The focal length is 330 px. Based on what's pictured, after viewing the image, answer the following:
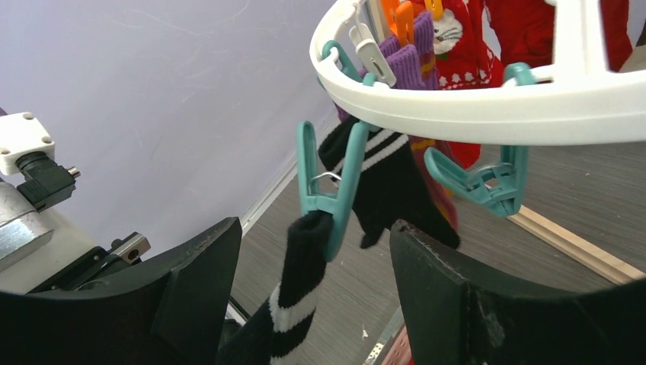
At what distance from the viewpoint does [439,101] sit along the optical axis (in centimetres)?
12.2

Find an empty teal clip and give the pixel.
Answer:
(480, 182)

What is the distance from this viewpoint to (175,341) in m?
0.085

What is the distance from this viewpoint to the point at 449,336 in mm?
83

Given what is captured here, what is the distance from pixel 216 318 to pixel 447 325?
0.255 feet

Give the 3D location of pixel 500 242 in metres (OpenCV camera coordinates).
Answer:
(0.271, 0.083, 0.489)

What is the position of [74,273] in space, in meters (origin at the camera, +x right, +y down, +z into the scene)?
(-0.140, 0.050, 0.187)

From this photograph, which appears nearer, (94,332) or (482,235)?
(94,332)

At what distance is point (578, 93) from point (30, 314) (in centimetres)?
13.4

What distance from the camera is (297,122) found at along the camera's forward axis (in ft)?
2.580

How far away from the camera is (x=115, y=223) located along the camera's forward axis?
583 mm

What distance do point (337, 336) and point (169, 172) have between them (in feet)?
1.373

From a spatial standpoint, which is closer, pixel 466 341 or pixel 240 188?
pixel 466 341

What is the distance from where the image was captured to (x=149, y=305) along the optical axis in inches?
2.83

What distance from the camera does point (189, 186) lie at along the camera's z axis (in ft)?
2.159

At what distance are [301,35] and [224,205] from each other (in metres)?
0.407

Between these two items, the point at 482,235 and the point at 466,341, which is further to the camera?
the point at 482,235

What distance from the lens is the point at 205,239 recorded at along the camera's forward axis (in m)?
0.114
